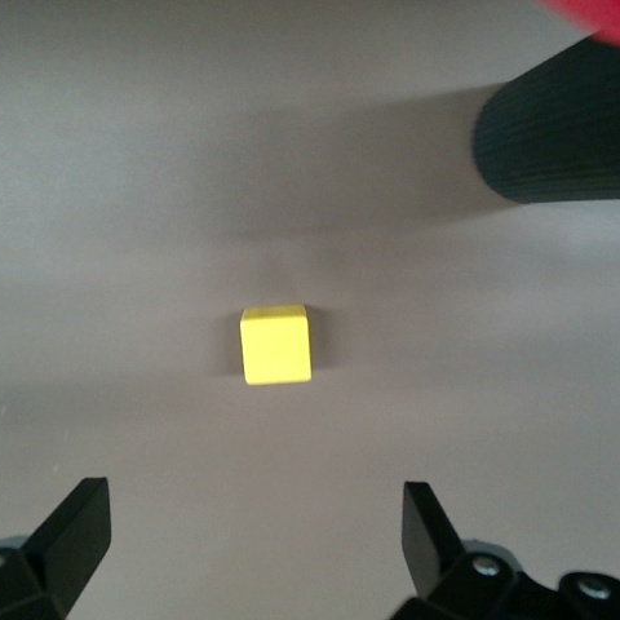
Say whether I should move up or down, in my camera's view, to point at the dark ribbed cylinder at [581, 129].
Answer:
up
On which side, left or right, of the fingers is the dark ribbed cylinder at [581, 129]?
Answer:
right
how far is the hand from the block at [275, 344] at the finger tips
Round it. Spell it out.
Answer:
twenty-one centimetres
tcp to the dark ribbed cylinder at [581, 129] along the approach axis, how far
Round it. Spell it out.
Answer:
ten centimetres
